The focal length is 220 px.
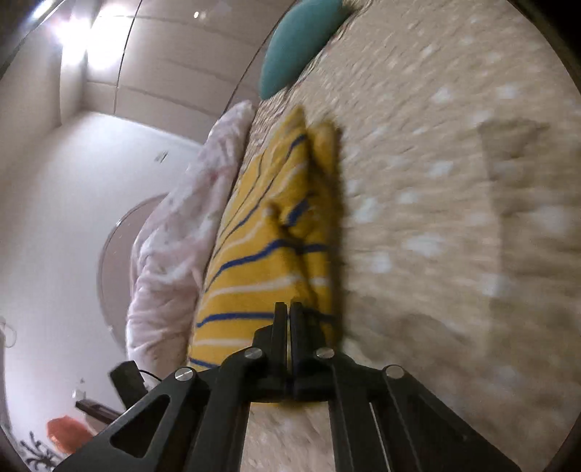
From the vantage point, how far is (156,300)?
74.2 cm

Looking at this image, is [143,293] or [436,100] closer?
[436,100]

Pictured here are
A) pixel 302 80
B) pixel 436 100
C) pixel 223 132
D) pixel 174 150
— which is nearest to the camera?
pixel 436 100

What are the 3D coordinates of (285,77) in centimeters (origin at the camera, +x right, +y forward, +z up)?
(-0.7, 55.9, 54.9)

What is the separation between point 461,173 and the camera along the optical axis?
0.271 ft

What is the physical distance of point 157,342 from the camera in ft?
2.247

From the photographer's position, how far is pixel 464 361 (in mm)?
68

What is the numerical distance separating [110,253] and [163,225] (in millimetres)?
1131

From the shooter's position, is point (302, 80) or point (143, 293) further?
point (143, 293)

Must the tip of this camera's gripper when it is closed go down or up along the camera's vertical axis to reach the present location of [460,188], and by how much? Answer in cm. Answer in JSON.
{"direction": "up", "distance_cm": 6.7}

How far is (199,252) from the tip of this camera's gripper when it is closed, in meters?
0.723

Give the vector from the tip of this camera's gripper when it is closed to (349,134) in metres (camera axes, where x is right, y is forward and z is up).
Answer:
(0.061, 0.067, 0.152)

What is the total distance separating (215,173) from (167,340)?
2.353ft

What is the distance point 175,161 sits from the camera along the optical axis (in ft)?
6.522

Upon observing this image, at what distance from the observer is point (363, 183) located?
15.9 centimetres

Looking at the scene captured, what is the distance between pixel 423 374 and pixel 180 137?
2.692 meters

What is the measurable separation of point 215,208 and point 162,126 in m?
1.910

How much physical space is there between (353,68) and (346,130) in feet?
0.456

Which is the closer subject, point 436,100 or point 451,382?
point 451,382

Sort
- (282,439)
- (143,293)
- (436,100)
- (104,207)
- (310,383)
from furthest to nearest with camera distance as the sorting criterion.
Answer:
(104,207), (143,293), (282,439), (436,100), (310,383)

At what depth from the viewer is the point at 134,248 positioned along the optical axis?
2.725 feet

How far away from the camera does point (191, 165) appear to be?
93.4 centimetres

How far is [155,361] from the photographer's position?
0.651m

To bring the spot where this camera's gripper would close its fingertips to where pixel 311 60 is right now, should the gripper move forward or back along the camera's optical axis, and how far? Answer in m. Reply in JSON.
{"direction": "forward", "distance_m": 0.356}

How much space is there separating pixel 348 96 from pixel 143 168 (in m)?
2.251

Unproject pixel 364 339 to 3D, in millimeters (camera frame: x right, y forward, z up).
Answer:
(48, 125, -56)

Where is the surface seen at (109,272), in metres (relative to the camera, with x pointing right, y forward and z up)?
(-1.418, 1.359, -0.180)
